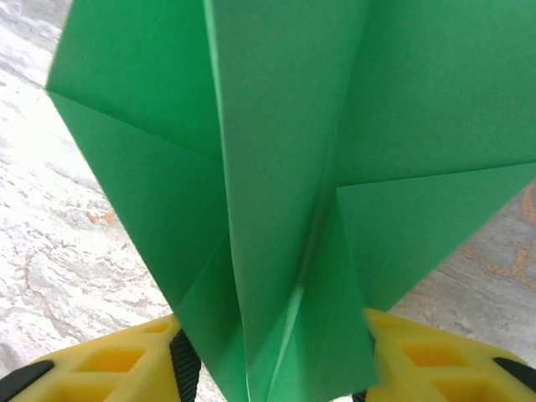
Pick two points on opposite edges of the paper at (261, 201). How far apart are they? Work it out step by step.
Real size ≈ 10.1 cm
Opposite edges: (111, 201), (506, 201)
Size in the image = 506 − 111 = 395 px
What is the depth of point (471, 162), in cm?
8.2
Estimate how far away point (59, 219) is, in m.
0.124
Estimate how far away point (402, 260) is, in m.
0.092
